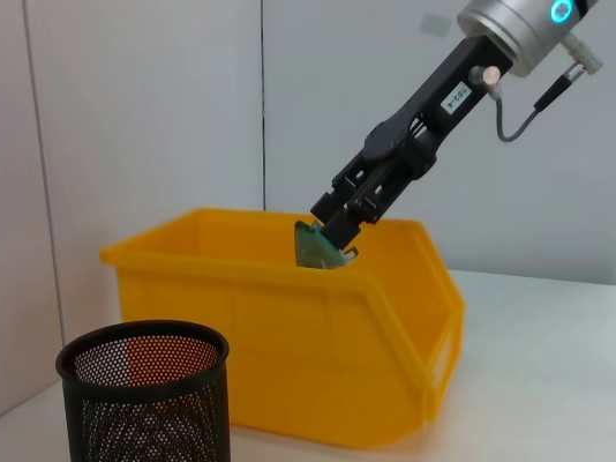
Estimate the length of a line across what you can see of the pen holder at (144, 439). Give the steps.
Physical span ≈ 7.7 cm
Edges: (69, 439), (229, 436)
Apparent span = √((229 − 69)² + (439 − 436)²) = 160 px
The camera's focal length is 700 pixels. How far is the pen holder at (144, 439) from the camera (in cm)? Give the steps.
Depth = focal length × physical span ÷ apparent span = 700 × 7.7 ÷ 160 = 33.7 cm
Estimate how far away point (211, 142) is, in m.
0.74
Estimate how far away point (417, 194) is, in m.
0.82
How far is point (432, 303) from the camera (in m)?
0.51
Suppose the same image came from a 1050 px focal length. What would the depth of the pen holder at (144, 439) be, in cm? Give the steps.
Depth = focal length × physical span ÷ apparent span = 1050 × 7.7 ÷ 160 = 50.5 cm
